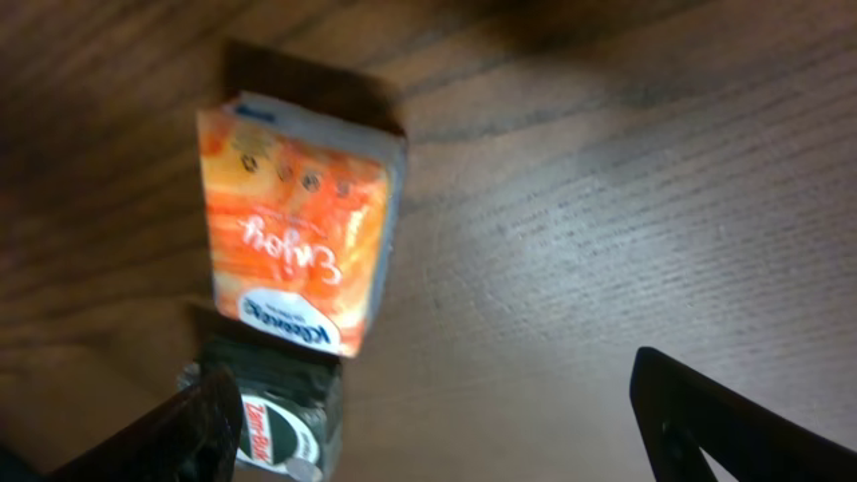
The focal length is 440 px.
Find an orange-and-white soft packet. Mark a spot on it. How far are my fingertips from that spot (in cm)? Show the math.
Where the fingertips would meet: at (423, 398), depth ≈ 9.5 cm
Orange-and-white soft packet: at (301, 169), depth ≈ 11.1 cm
Forward = object depth − fingertip depth = 11.1 − 9.5 = 1.6 cm
Right of the fingertips ≈ -3.1 cm
Down from the fingertips ≈ -5.3 cm
Distance = √(forward² + right² + down²) = √(1.6² + (-3.1)² + (-5.3)²) = 6.3 cm
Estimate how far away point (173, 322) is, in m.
0.196
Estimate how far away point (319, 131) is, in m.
0.119
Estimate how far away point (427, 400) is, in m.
0.191
